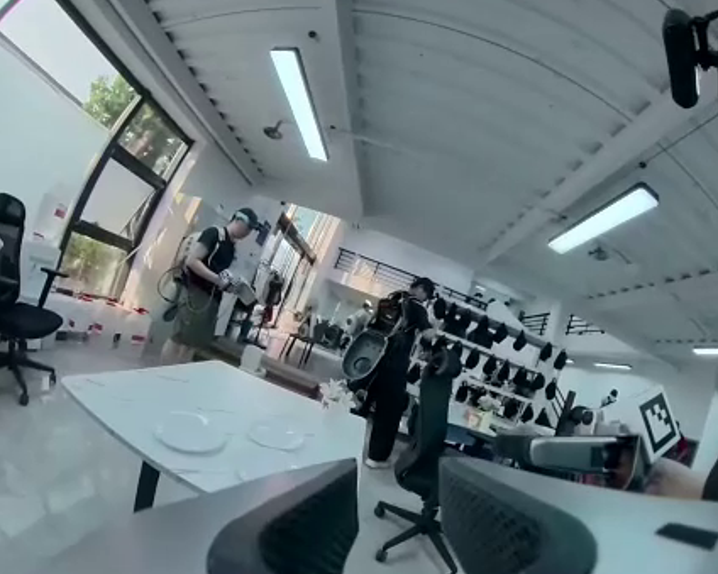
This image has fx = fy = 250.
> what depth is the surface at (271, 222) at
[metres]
5.41 m
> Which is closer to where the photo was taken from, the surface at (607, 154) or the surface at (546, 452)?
the surface at (546, 452)
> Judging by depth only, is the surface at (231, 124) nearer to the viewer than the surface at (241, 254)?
yes
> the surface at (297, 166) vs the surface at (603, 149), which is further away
the surface at (297, 166)
